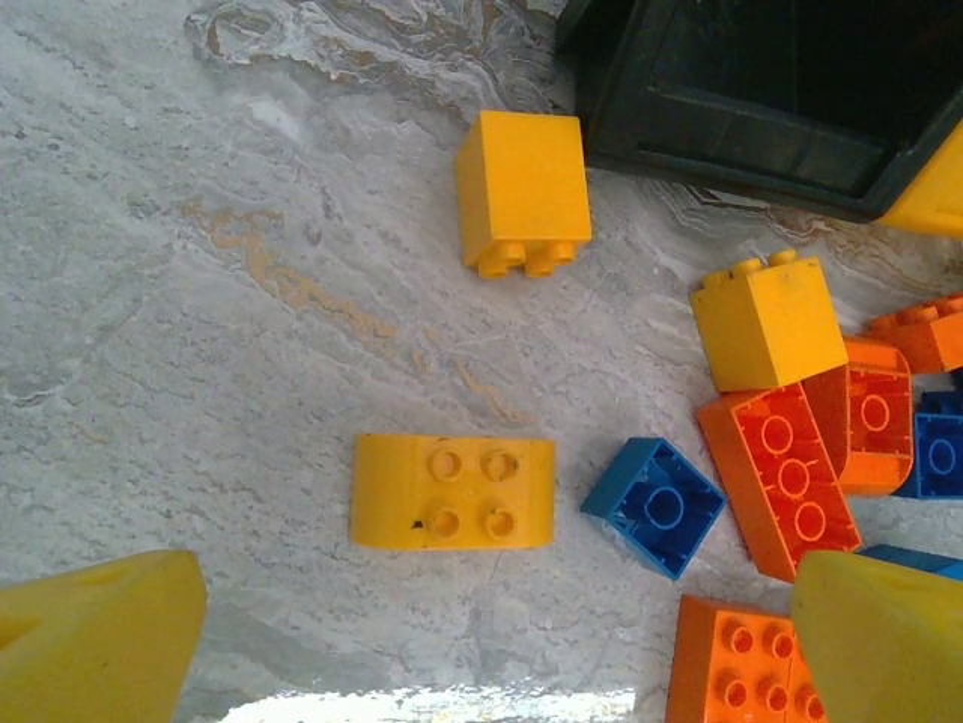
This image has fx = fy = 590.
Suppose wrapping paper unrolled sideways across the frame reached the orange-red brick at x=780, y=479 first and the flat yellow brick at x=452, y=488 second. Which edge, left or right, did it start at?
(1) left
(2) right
(2) right

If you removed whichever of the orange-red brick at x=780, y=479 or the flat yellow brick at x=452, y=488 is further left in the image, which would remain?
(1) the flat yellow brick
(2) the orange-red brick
(2) the orange-red brick

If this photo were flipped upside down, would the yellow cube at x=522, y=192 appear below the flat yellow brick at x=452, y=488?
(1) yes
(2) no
(1) yes

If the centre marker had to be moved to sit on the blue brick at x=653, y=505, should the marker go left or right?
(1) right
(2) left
(1) right

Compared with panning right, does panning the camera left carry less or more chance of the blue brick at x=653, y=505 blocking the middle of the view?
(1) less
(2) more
(1) less

